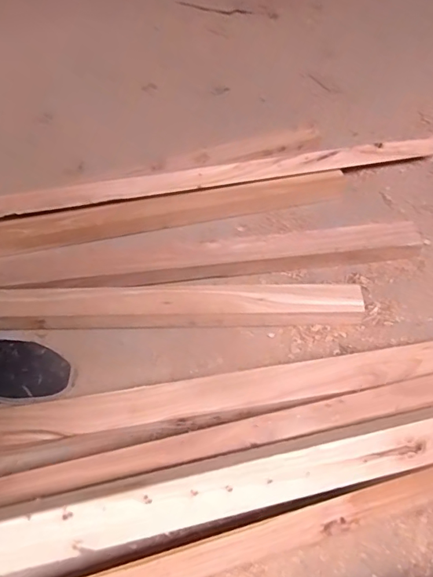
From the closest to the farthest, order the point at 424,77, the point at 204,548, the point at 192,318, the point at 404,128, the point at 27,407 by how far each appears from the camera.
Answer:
the point at 204,548 < the point at 27,407 < the point at 192,318 < the point at 404,128 < the point at 424,77

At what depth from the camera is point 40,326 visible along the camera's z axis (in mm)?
807

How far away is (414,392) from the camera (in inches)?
24.68

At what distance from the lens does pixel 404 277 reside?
84.3 cm

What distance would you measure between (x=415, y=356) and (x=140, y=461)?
43.1 cm

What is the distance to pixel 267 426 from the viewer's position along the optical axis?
2.031 ft

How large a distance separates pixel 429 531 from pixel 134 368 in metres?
0.49

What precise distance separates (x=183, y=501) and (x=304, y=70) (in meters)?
1.25

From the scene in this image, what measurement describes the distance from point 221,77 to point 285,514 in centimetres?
122.1

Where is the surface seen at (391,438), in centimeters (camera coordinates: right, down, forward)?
(22.3, 19.3, 57.5)

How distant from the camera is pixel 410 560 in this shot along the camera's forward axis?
0.56m

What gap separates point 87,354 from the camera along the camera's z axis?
80.3 cm

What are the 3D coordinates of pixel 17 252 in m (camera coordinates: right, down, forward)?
(-0.388, -0.067, 0.912)

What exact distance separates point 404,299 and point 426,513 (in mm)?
356

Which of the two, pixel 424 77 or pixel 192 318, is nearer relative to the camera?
pixel 192 318

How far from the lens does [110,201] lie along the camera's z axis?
0.94 metres

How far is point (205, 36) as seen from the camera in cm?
157.0

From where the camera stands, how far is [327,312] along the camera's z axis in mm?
772

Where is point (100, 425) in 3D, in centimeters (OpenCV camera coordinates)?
(-16.8, 20.0, 66.1)

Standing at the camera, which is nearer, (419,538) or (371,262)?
(419,538)

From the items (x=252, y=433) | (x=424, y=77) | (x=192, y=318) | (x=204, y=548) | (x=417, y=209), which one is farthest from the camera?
(x=424, y=77)

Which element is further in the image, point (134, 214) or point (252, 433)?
point (134, 214)

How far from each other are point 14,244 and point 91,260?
16.8cm
